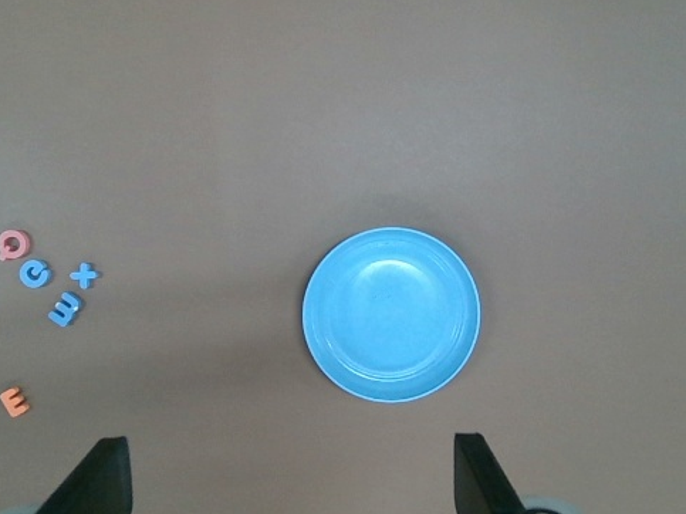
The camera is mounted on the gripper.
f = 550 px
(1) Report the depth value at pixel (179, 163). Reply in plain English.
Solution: Roughly 61.4 centimetres.
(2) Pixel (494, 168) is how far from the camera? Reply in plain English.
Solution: Pixel (494, 168) sits about 62.4 centimetres away.
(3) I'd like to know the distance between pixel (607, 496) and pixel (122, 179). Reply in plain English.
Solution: It's about 67.9 centimetres.
